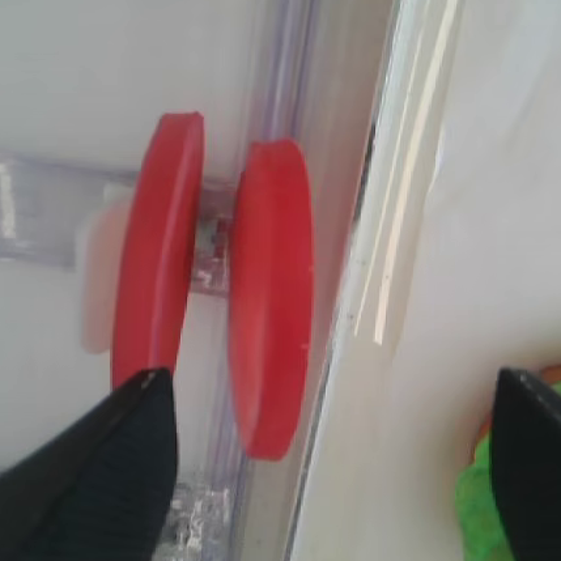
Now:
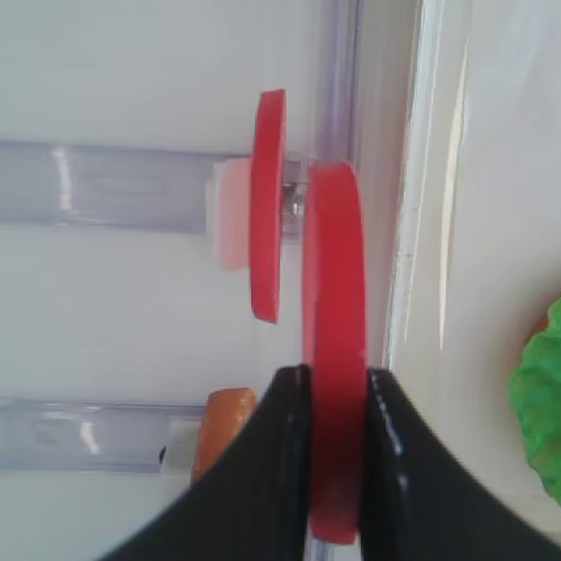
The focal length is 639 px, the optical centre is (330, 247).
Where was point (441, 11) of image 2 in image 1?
[424, 15]
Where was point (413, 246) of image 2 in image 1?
[357, 305]
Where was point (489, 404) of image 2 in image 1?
[428, 494]
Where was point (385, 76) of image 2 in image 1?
[342, 91]
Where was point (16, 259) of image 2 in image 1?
out of view
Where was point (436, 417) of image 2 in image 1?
[363, 505]
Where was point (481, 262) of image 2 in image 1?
[438, 331]
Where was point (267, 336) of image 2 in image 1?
hidden
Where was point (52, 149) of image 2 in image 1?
out of view
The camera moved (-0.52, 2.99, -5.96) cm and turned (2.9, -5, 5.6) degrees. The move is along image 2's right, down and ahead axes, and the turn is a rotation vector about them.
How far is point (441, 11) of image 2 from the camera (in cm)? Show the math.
Match in image 1: (424, 15)
Lens distortion: small
Without the rotation = (424, 15) rotated by (-2.9, 5, -5.6) degrees = (458, 37)
Parallax in y = 37 - 11 = 26 px
Pixels from centre = 37 - 247 = -210 px
Depth = (focal length × move down - pixels from centre × move ahead) / parallax = (639 × 2.99 - (-210) × (-5.96)) / 26 = (1910.61 - 1251.6) / 26 = 659.01 / 26 = 25.3 cm
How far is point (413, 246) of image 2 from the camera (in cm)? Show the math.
Match in image 1: (357, 305)
Lens distortion: small
Without the rotation = (357, 305) rotated by (-2.9, 5, -5.6) degrees = (421, 333)
Parallax in y = 333 - 246 = 87 px
Pixels from centre = 333 - 247 = 86 px
Depth = (focal length × move down - pixels from centre × move ahead) / parallax = (639 × 2.99 - 86 × (-5.96)) / 87 = (1910.61 - (-512.56)) / 87 = 2423.17 / 87 = 27.9 cm
